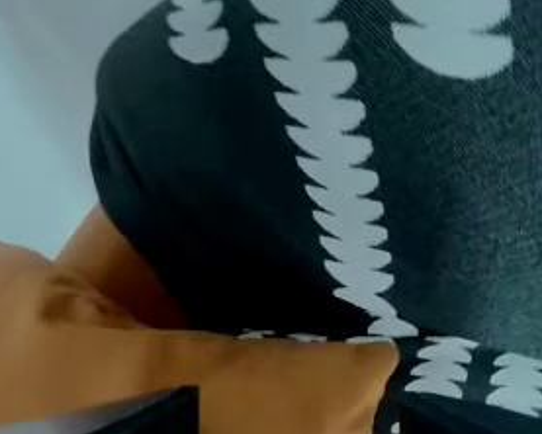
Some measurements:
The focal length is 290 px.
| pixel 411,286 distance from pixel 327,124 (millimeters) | 114 |
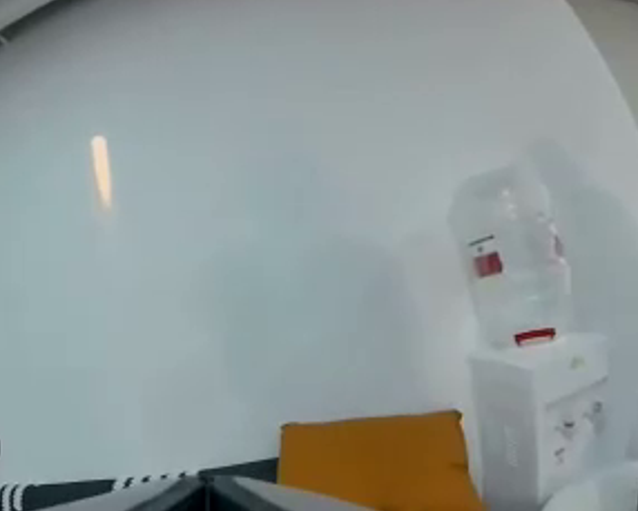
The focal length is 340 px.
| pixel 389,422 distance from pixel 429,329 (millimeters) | 299 |
